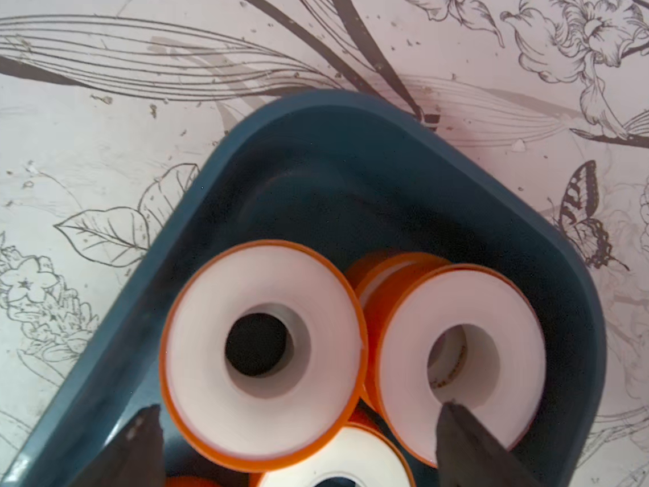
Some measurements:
1. Does reaching the roll at pixel (255, 423) mean moving the hand left or right?
Left
2. remaining gripper advance to the roll at pixel (255, 423)?
0.025 meters
